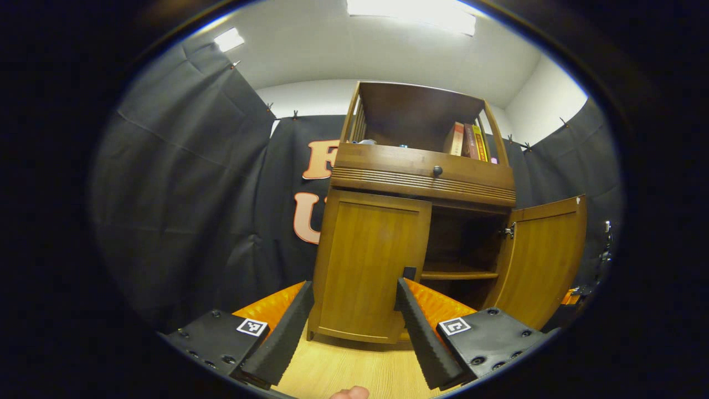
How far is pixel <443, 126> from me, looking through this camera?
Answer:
78.9 centimeters
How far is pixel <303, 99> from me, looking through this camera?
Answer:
194.1 centimeters
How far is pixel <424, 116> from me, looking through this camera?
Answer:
76.2 centimeters
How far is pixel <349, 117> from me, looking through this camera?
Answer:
58.6 centimeters
